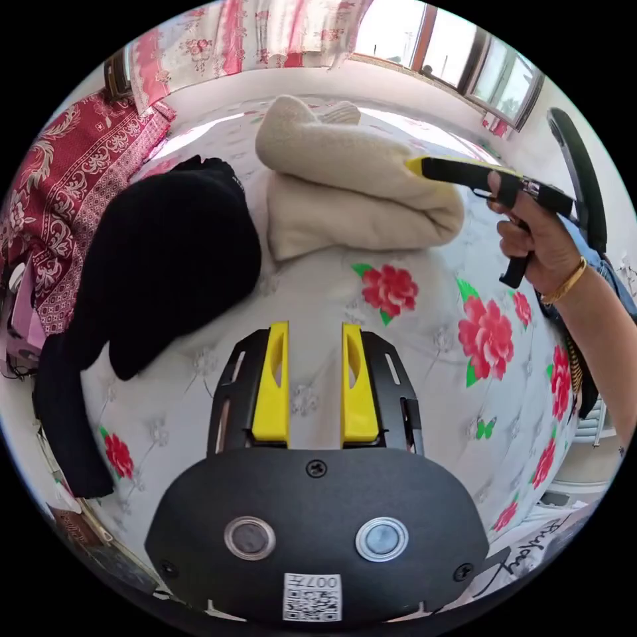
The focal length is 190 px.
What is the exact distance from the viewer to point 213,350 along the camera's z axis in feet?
0.62

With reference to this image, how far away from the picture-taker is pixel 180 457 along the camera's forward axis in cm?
14.7

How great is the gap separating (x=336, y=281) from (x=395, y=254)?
0.335 feet

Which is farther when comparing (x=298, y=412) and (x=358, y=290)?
(x=358, y=290)

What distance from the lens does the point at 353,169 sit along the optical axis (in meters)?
0.16

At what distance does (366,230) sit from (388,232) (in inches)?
1.19

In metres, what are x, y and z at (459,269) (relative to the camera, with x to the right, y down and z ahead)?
(0.230, -0.088, 0.251)

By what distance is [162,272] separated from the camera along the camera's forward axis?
0.12 meters

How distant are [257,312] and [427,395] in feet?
0.72

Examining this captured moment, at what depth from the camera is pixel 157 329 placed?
158 mm

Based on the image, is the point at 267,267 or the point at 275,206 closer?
the point at 275,206

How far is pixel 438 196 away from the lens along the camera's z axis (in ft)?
0.56

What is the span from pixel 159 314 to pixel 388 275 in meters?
0.28

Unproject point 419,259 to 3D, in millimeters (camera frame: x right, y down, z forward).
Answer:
(148, -95, 248)

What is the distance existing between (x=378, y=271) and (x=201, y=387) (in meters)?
0.26

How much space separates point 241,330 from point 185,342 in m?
0.07

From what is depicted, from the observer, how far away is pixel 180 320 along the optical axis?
0.17 meters

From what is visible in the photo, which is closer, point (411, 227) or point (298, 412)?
point (298, 412)

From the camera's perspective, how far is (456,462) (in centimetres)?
16.0

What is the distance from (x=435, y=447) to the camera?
168mm

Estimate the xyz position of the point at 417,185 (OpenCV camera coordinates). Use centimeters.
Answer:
(11.4, -16.2, 16.6)
